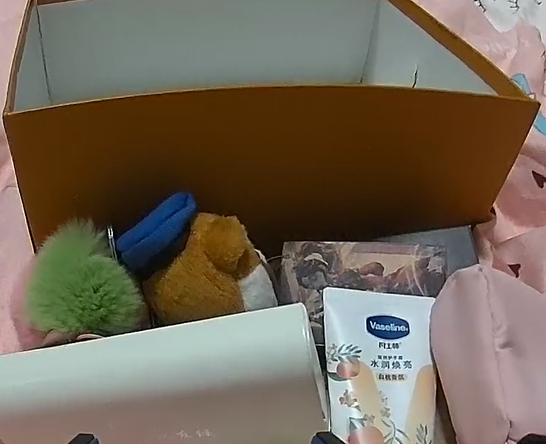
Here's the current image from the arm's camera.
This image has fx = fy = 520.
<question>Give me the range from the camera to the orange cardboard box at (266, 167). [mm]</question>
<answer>269 mm, roughly.</answer>
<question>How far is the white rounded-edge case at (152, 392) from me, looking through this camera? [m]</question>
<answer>0.188 m.</answer>
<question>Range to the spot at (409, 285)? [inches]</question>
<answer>That's 10.1 in.</answer>
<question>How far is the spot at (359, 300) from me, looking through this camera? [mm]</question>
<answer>Approximately 246 mm.</answer>
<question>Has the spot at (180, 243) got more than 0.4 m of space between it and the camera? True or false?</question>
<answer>false</answer>
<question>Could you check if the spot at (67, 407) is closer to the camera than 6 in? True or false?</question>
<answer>false</answer>
